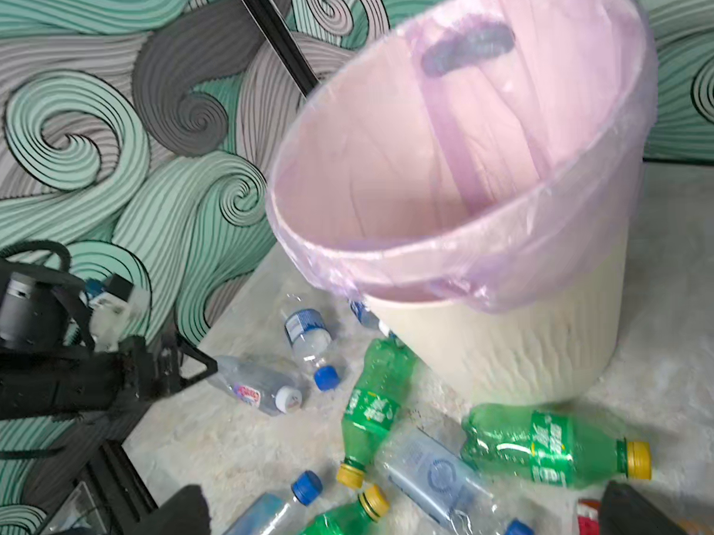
Operator: In standard pixel coordinates, does the yellow-capped green bottle at (524, 442) have a larger x-coordinate than the blue label at (266, 508)?
Robot: yes
Operator: If the photo is flipped horizontally, on which side of the yellow-capped green bottle at (524, 442) would the blue label at (266, 508) appear: right or left?
Robot: right
